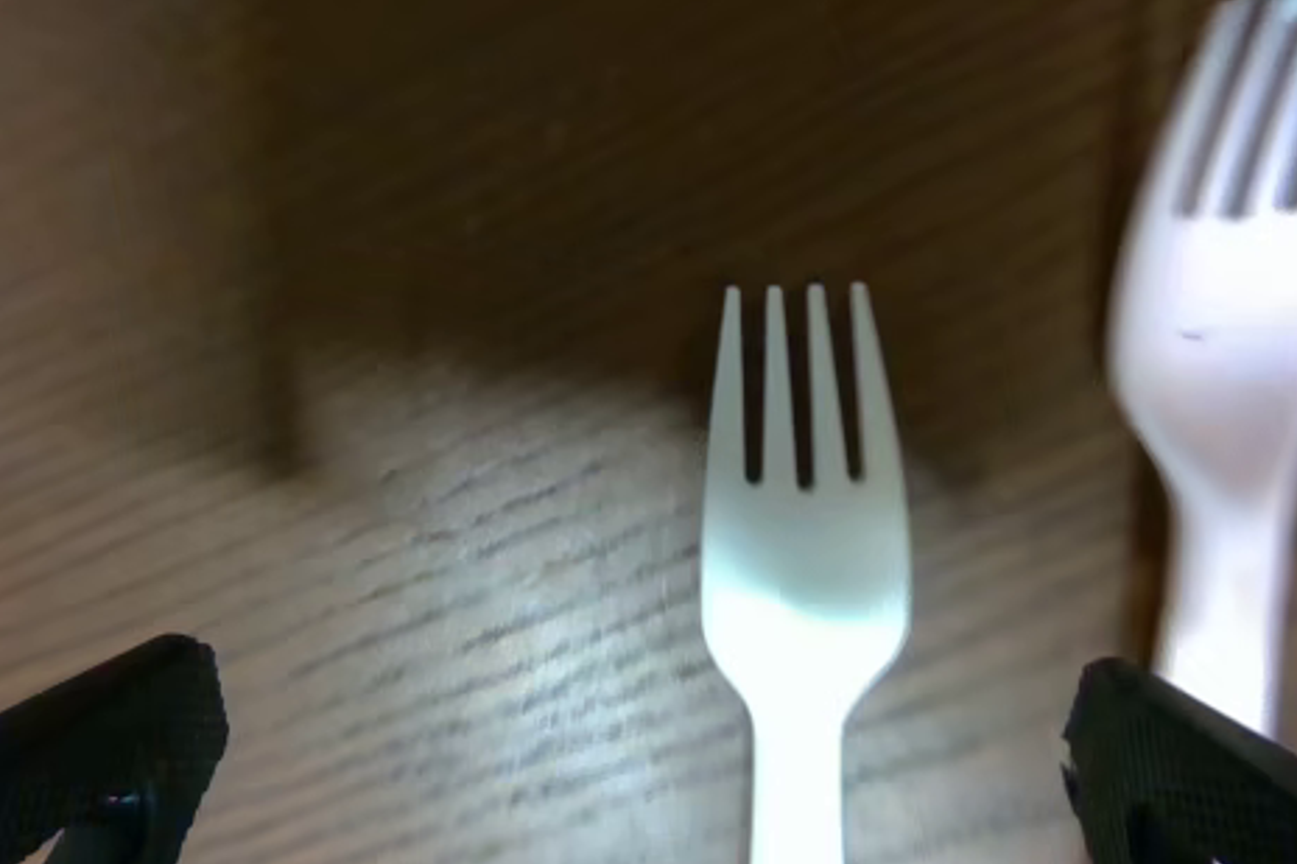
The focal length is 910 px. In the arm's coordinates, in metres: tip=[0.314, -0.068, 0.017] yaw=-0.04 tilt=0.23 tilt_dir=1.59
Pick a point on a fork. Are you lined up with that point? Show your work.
Fork: pixel (1239, 247)
Where the gripper would land: (640, 598)
Gap right in the picture ≈ 0.072 m
Gap up in the picture ≈ 0.048 m
Picture right, in the arm's axes = (cos(yaw), sin(yaw)) = (cos(-0.04), sin(-0.04)) = (0.999, -0.040)
Picture up, in the arm's axes = (-sin(yaw), cos(yaw)) = (0.040, 0.999)
Move = gap right * picture right + gap up * picture up = 0.072 * (0.999, -0.040) + 0.048 * (0.040, 0.999) = (0.074, 0.045) m
Target = tip + move = (0.314, -0.068) + (0.074, 0.045) = (0.388, -0.023) m
Length of the move = sqrt(0.074^2 + 0.045^2) = 0.087 m
Lined up (within 0.02 m)? 0.087 >= 0.02, so no
